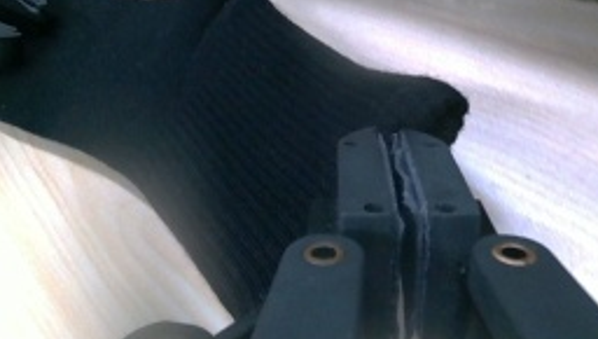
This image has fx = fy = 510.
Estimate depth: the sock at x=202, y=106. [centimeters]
17.8
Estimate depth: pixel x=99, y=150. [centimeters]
19.8
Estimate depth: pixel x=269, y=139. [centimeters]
15.8
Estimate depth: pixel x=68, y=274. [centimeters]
18.2
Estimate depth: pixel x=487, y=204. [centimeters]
12.8
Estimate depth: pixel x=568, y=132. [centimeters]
12.6
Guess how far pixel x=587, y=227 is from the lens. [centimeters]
11.5
